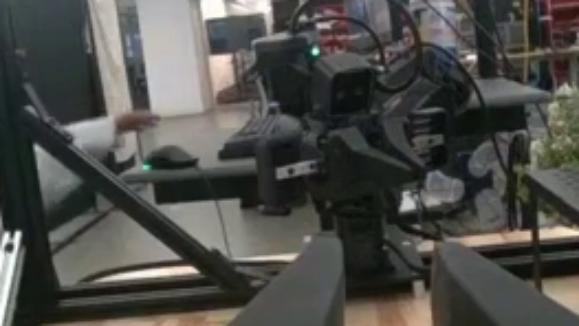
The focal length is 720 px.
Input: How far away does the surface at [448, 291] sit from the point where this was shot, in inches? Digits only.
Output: 3.7
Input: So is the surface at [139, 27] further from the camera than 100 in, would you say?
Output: yes
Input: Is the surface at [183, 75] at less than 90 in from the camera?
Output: no
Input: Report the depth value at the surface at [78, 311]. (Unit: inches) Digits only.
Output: 30.5
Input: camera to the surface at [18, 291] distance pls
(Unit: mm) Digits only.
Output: 761
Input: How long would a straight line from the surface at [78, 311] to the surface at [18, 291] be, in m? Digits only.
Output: 0.064
